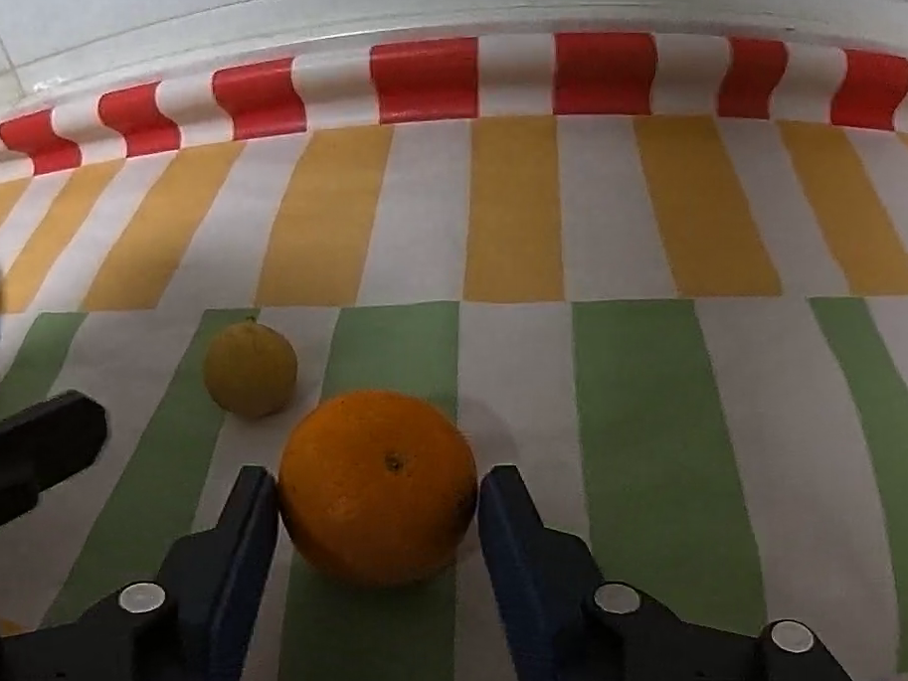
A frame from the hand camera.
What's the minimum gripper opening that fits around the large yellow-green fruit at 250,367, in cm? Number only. 2.6
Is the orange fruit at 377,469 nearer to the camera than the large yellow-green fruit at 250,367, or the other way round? orange fruit
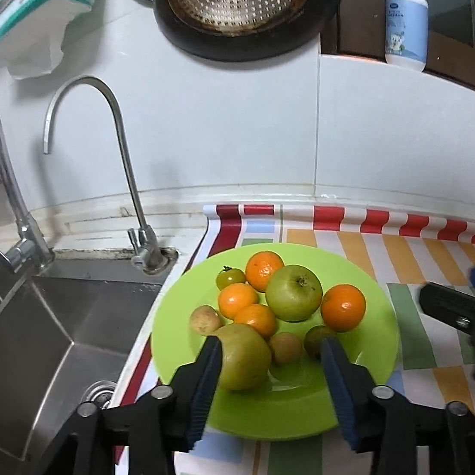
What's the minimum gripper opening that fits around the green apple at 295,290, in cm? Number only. 4.8
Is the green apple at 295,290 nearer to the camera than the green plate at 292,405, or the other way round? green plate
